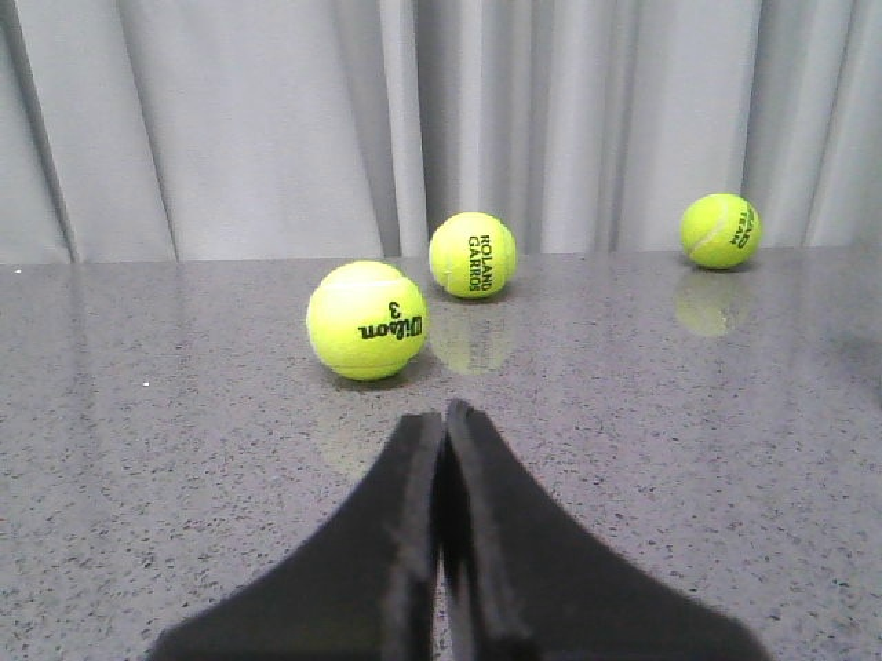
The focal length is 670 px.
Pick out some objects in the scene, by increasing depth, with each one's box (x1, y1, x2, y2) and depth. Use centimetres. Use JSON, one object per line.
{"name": "yellow tennis ball", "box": [306, 260, 427, 380], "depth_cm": 35.8}
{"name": "yellow tennis ball", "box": [429, 212, 517, 299], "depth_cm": 49.8}
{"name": "yellow tennis ball", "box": [681, 193, 762, 269], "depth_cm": 56.7}

